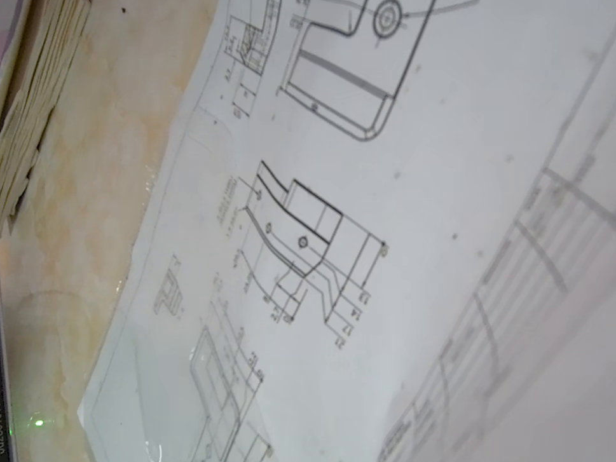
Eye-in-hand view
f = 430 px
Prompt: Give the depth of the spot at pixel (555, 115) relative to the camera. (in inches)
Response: 2.9 in.

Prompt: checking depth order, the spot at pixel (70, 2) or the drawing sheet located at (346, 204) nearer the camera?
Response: The drawing sheet located at (346, 204).

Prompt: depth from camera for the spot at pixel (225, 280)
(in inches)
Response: 5.8 in.

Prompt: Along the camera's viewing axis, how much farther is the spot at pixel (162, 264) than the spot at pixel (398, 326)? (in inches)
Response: 3.4 in.

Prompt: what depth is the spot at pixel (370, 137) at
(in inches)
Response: 4.2 in.

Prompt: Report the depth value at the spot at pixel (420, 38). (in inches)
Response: 3.9 in.

